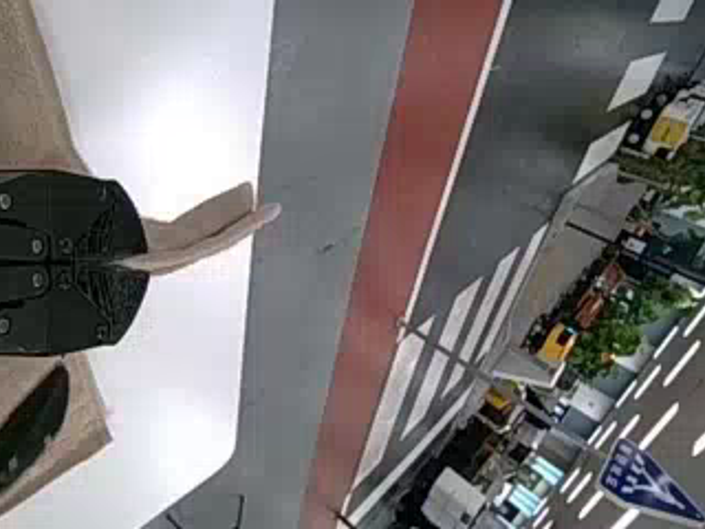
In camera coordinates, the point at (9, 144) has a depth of 1.0 feet.
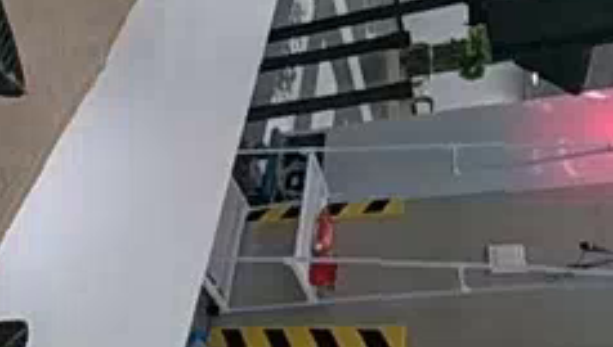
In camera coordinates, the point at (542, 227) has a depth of 7.3 feet.
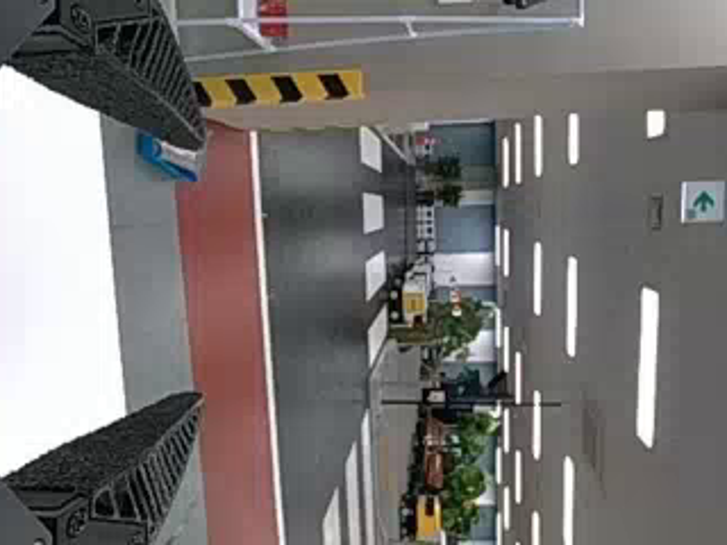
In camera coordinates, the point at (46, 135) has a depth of 1.3 feet.
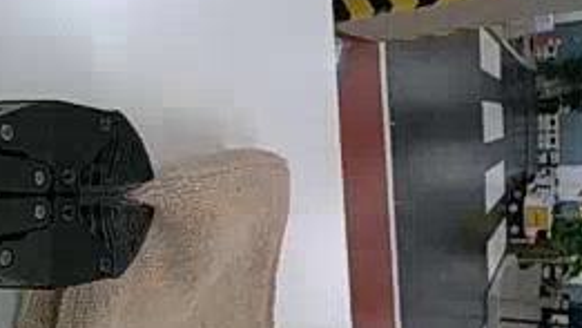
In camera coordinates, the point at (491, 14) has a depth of 7.4 feet.
